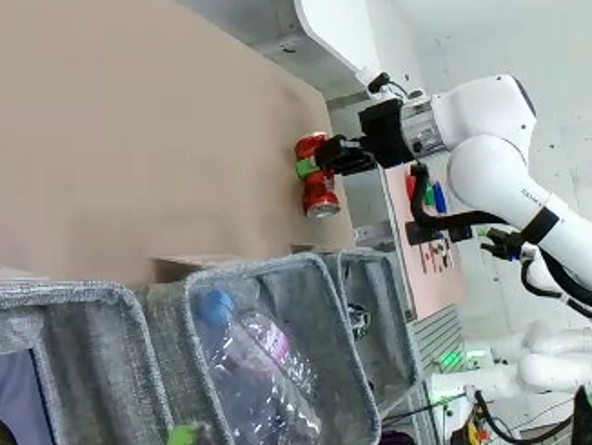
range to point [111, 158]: 57.0 cm
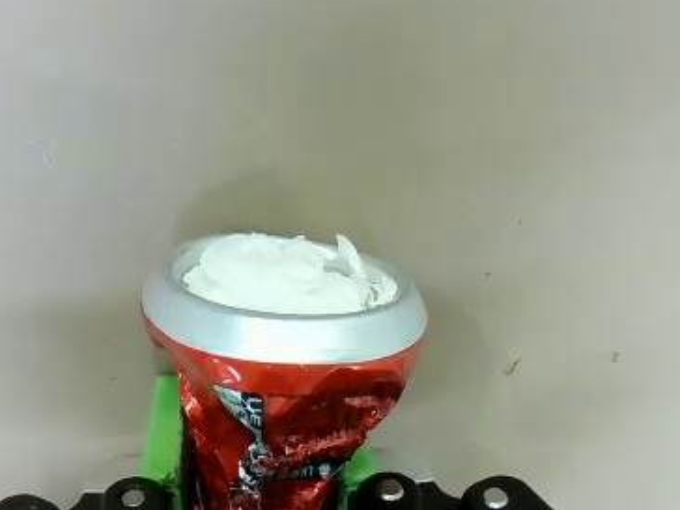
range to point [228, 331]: 10.8 cm
